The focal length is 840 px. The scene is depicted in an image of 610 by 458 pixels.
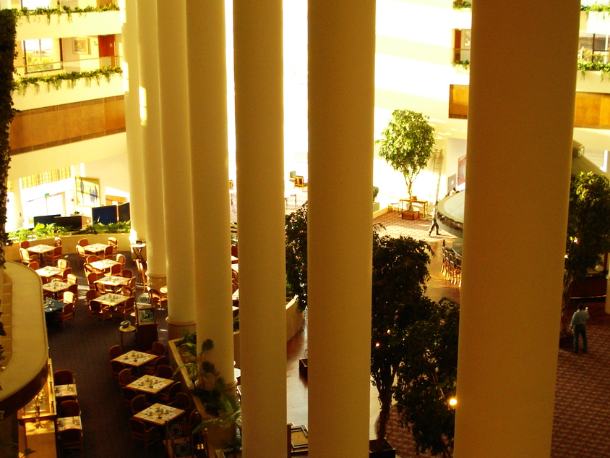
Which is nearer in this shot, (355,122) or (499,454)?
(499,454)

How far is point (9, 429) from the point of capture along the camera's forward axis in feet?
34.4

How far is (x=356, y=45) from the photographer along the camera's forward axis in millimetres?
6161

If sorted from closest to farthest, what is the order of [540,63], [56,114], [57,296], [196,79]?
[540,63], [196,79], [57,296], [56,114]

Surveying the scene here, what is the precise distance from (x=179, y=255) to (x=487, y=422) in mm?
10640

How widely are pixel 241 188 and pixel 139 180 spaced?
1181cm

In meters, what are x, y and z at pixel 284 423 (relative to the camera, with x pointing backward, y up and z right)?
(-9.25, -2.16, -0.23)

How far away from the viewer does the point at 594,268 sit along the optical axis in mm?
14177

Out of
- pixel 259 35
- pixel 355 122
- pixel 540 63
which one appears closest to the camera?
pixel 540 63

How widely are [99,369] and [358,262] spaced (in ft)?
29.8

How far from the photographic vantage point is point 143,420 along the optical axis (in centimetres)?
1149

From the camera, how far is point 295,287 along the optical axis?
11360mm

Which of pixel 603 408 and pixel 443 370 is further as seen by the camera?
pixel 603 408

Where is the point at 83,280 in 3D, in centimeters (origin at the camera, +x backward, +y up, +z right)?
(-1933, -119, -512)

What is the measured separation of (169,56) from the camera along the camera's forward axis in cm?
1346

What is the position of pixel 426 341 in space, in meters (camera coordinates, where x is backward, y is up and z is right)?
(-8.77, -1.19, 1.28)

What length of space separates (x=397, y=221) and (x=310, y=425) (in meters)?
17.4

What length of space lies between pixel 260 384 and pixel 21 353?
8.20ft

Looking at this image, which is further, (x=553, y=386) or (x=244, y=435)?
(x=244, y=435)

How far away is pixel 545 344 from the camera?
399 centimetres

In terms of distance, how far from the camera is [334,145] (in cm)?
634

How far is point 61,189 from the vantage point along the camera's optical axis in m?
30.4

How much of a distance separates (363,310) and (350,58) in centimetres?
197
